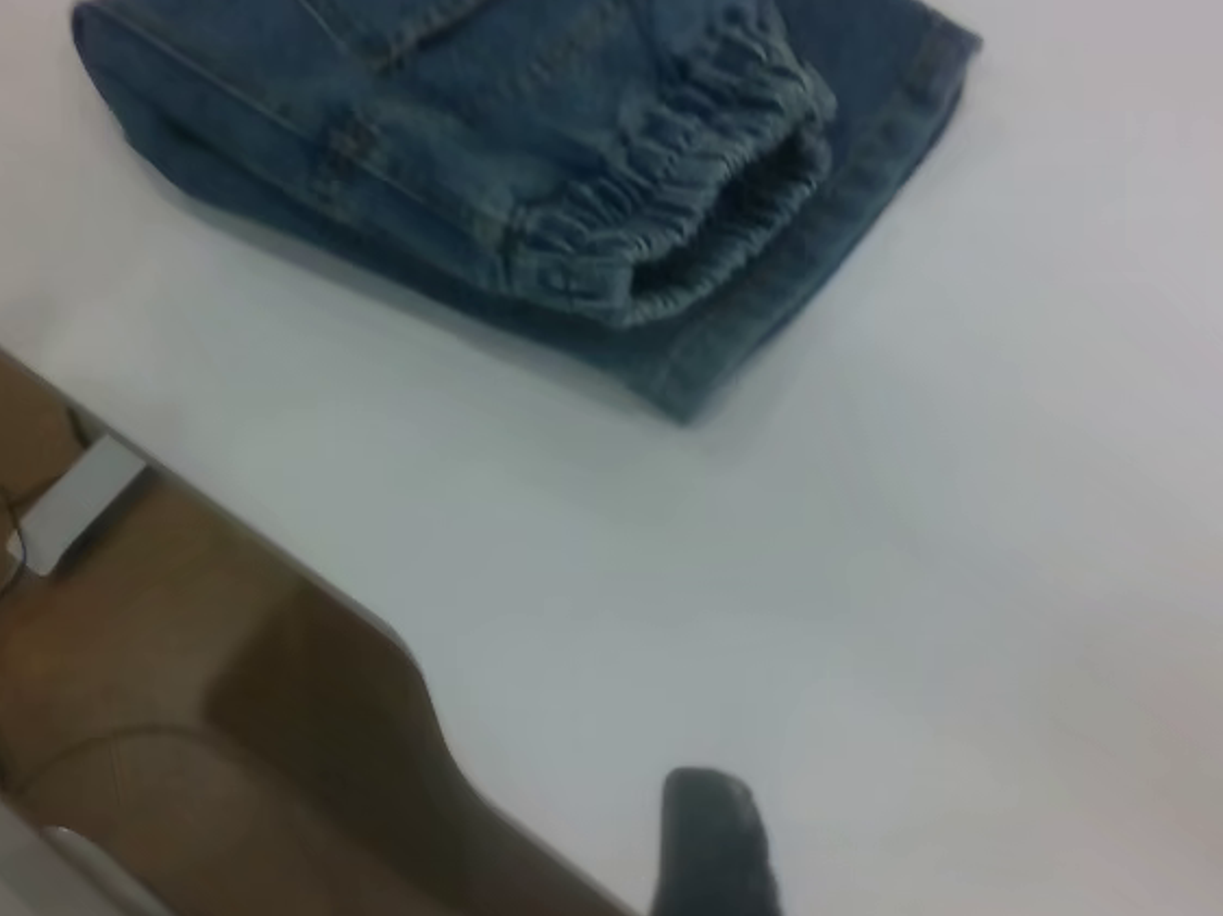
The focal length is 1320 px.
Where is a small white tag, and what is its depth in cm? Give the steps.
Location: (83, 505)
Opposite edges: (52, 483), (95, 523)
Size in the image = √((95 − 52)² + (523 − 483)²) = 59 px
True size ≈ 6.2 cm
Distance from the camera = focal length × true size ÷ size in the image = 1320 × 6.2 ÷ 59 = 138.7 cm
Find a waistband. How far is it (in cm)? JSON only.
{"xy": [701, 188], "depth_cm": 40.5}
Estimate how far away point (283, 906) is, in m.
1.184
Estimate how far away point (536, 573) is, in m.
0.419
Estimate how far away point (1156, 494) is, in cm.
41.3
